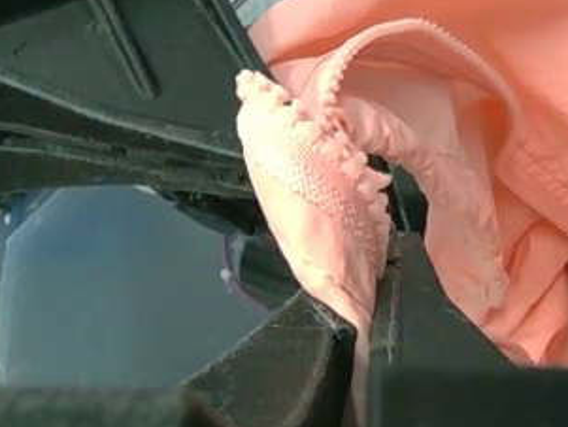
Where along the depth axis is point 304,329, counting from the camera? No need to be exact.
It's roughly 10 cm from the lens.
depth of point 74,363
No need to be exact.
It's about 79 cm away.
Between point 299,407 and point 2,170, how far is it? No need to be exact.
Straight line: 15 cm.
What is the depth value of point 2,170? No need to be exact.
Roughly 20 cm.
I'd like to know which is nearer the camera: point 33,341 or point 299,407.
Going with point 299,407.
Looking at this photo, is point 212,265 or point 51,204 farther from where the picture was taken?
point 51,204
